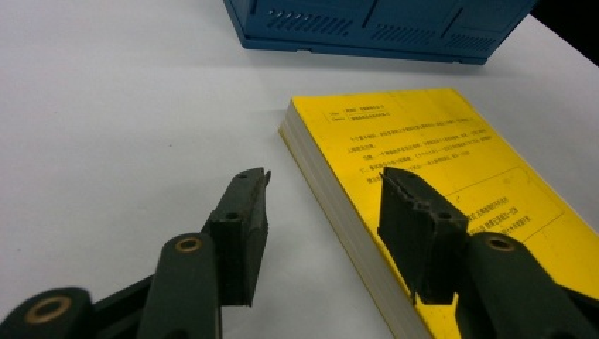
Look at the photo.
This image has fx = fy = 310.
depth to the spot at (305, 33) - 20.5 centimetres
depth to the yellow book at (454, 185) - 14.9 centimetres
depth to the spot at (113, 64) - 15.4 centimetres
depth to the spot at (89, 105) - 13.5 centimetres
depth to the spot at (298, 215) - 13.6 centimetres
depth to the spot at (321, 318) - 11.2 centimetres
